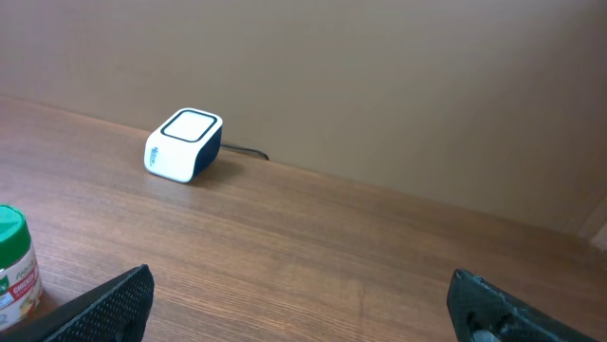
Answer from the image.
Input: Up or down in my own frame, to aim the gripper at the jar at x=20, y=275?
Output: You'd move down.
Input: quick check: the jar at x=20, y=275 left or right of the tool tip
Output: Should be left.
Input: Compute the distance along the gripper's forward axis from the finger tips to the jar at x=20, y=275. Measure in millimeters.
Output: The jar at x=20, y=275 is 111 mm ahead.
